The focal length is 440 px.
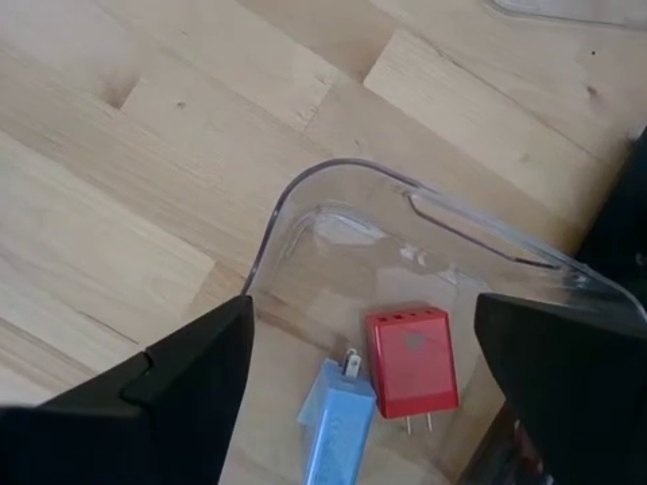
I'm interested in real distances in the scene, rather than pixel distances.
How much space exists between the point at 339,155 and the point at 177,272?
123 millimetres

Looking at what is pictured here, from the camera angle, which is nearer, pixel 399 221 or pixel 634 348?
pixel 634 348

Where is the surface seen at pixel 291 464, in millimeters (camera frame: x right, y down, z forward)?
(-20, 141, 277)

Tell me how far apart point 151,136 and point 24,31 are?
3.73 inches

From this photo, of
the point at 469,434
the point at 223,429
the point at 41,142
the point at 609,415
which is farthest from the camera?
the point at 469,434

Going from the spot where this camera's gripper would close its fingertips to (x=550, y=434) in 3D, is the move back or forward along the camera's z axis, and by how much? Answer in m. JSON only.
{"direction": "back", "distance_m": 0.031}

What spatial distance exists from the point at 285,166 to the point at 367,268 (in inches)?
3.25

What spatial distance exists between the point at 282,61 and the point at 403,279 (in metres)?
0.157

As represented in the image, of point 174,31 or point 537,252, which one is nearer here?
point 174,31

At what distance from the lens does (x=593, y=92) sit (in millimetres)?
290

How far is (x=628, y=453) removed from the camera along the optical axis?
0.197ft

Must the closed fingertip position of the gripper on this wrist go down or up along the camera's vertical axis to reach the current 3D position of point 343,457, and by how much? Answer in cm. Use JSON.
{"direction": "down", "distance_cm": 9.4}

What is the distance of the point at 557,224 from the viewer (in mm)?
290

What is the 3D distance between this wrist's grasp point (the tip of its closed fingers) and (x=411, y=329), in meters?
0.155

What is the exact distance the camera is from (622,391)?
60mm

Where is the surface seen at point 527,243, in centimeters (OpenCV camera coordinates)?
(13.6, 0.0, 28.8)

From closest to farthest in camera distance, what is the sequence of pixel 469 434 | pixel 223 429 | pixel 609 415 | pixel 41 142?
1. pixel 609 415
2. pixel 223 429
3. pixel 41 142
4. pixel 469 434

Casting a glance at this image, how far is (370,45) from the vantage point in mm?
276

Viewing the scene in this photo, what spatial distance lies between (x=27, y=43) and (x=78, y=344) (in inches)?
7.14

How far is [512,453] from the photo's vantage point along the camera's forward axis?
0.262 metres

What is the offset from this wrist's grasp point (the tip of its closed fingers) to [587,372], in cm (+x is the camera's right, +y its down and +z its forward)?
(2.9, 0.2, -4.2)

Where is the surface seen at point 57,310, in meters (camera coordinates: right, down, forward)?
(-0.160, 0.041, 0.264)

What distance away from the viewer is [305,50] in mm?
273

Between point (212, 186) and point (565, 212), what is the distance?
0.761 feet

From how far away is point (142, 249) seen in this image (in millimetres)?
267

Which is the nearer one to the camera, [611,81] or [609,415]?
[609,415]

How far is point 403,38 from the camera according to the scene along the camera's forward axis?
0.278m
